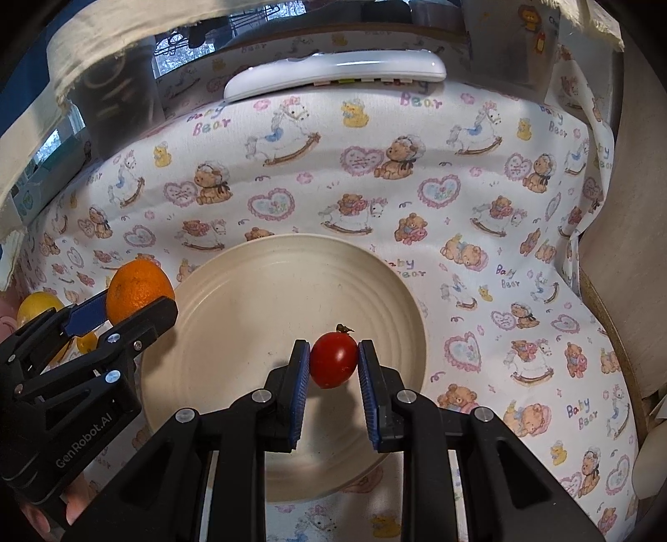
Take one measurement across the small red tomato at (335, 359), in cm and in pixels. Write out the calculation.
True size ≈ 2.4 cm
Endpoints: (320, 336), (348, 378)
Size in pixels = √((348 − 320)² + (378 − 336)²) = 50 px
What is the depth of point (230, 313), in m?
0.185
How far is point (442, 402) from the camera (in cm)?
13.0
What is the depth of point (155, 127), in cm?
15.3
